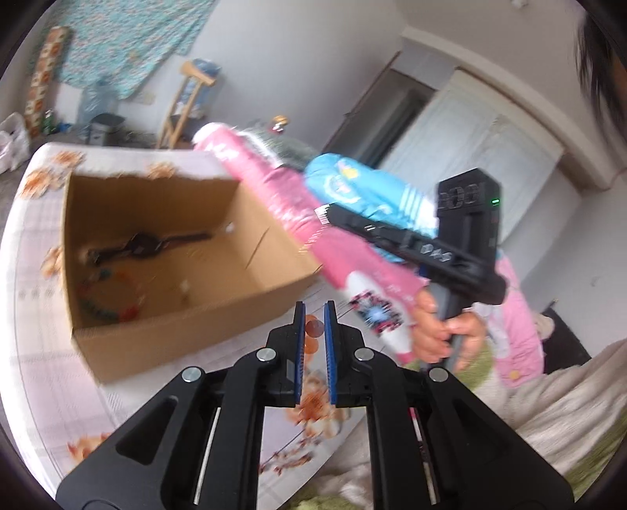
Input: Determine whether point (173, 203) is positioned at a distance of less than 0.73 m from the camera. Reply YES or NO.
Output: YES
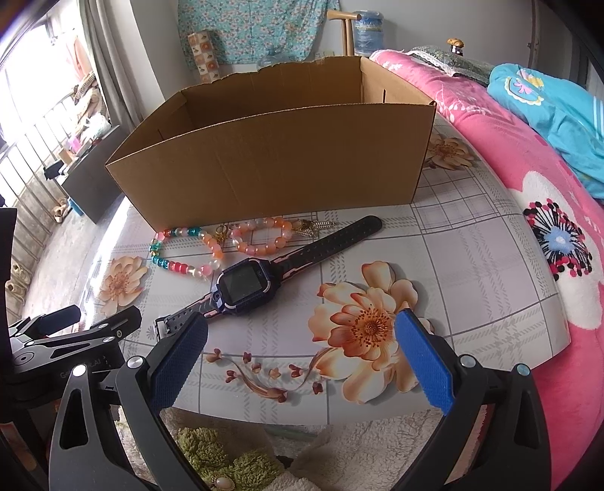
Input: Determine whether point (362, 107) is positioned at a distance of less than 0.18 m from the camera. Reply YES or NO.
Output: YES
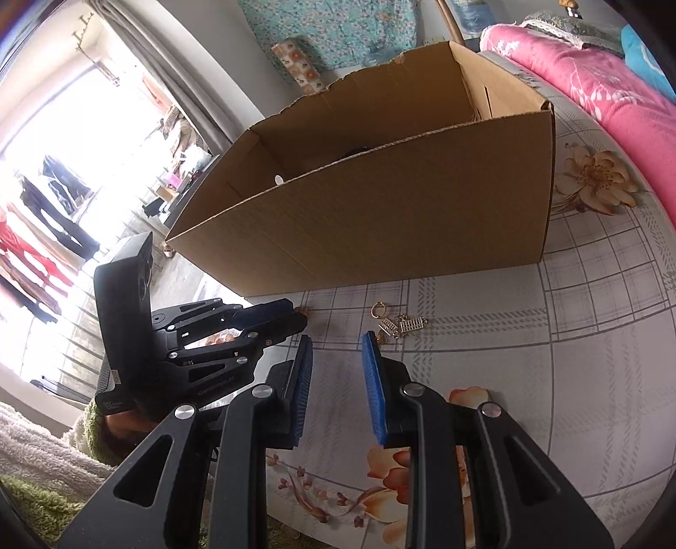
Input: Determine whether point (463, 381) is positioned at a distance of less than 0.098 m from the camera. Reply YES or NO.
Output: NO
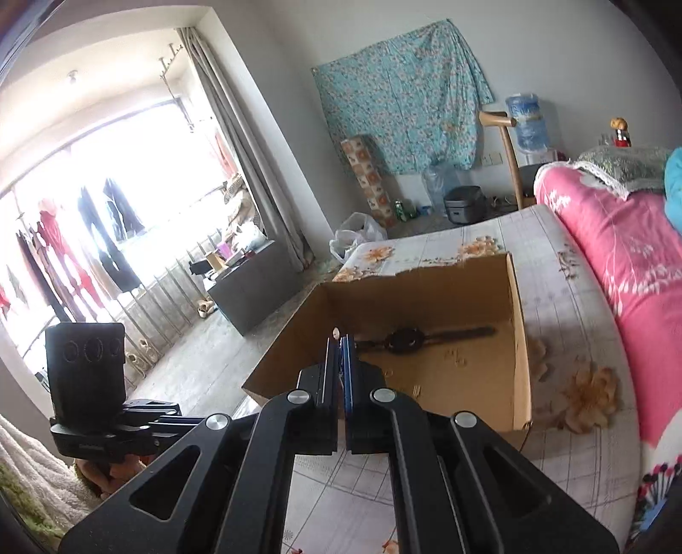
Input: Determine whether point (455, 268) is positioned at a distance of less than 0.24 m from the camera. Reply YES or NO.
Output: NO
